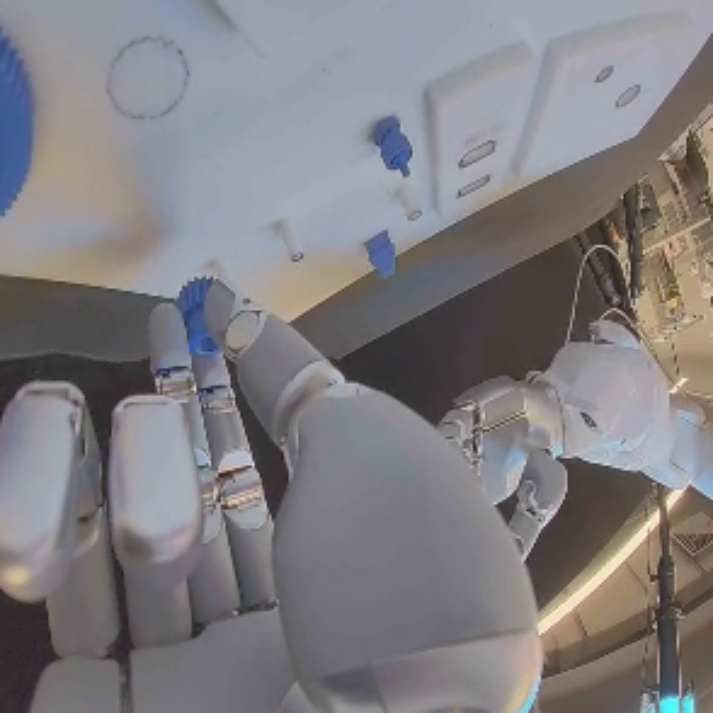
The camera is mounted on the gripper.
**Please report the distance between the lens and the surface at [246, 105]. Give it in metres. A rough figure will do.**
0.10 metres, roughly.

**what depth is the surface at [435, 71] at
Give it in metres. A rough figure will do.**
Around 0.12 metres.

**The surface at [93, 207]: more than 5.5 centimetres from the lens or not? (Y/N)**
Y

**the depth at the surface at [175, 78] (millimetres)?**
It's 73 millimetres away.

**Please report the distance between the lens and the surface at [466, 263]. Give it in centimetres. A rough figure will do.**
Approximately 45 centimetres.

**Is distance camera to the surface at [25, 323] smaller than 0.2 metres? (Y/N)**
Y

